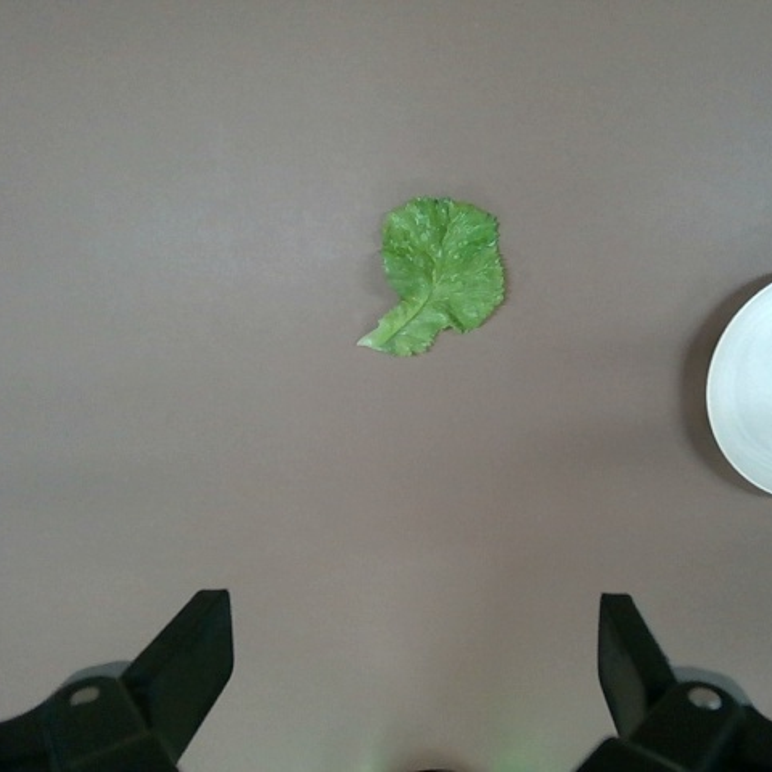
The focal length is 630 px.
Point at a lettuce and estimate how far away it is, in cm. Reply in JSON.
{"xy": [443, 264], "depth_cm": 58.9}
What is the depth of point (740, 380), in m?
0.598
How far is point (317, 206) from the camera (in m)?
0.592
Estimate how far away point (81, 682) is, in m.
0.107
